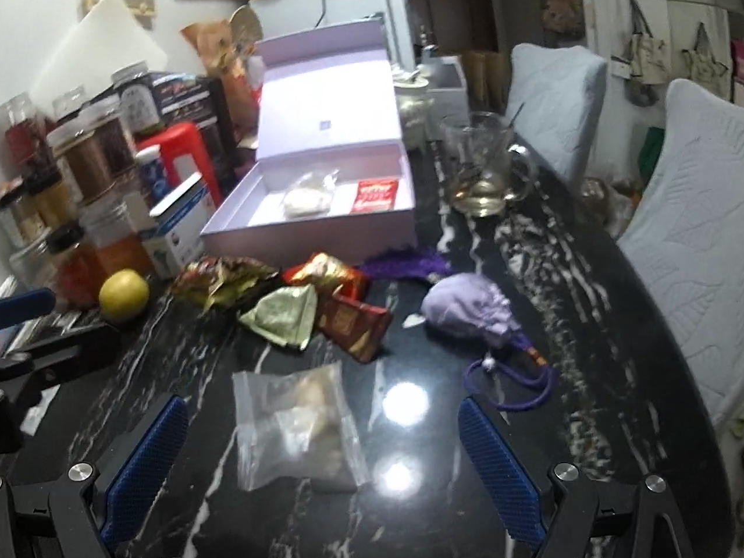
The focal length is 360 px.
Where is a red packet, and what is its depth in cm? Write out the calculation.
Position in the image: (376, 195)
Endpoints: (355, 195), (397, 195)
Apparent size = 397 - 355 = 42 px
Actual size ≈ 5.4 cm
Distance from the camera = focal length * actual size / apparent size = 360 * 5.4 / 42 = 46.3 cm
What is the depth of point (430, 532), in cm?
15.8
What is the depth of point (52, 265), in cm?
38.3
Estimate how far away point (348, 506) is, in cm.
18.1
